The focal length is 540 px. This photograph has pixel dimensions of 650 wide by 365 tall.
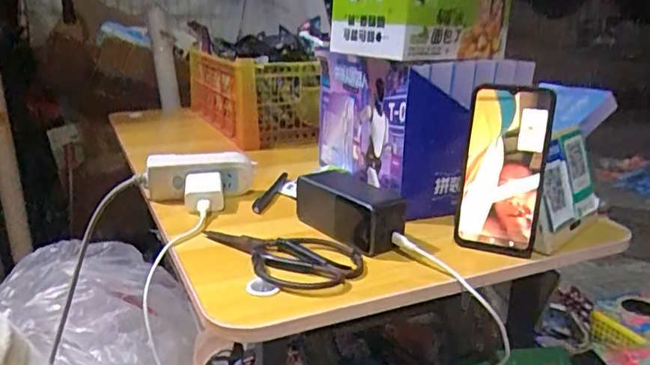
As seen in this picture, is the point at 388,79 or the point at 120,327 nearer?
the point at 388,79

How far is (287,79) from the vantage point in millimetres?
850

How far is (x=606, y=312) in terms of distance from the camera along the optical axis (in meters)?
1.589

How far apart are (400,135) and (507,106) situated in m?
0.107

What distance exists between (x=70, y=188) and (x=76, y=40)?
371 mm

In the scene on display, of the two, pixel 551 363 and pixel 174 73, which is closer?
pixel 551 363

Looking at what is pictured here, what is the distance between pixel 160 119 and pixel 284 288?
2.947 feet

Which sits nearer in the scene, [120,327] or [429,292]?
[429,292]

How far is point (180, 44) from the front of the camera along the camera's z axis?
4.144 feet

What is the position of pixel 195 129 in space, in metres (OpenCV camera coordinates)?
(-0.279, -0.116, 1.159)

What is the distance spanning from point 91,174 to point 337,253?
100.3 cm

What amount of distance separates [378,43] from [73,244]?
754 mm

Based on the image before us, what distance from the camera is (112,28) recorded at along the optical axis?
1.198 m

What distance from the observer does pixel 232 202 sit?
2.087ft

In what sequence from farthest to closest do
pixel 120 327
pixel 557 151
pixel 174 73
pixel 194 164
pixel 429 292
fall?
pixel 174 73
pixel 120 327
pixel 194 164
pixel 557 151
pixel 429 292

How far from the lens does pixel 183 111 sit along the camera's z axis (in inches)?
46.34

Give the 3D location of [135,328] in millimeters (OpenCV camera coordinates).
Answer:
(-277, 213, 781)

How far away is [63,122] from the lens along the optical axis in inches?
51.69

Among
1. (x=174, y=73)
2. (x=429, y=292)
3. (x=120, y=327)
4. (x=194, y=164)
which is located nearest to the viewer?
(x=429, y=292)

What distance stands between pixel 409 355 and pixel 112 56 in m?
0.912

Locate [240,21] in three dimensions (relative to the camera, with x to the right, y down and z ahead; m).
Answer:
(-0.223, -0.424, 1.408)

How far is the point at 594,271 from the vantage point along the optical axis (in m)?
1.938

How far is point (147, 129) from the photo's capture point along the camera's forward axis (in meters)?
1.262
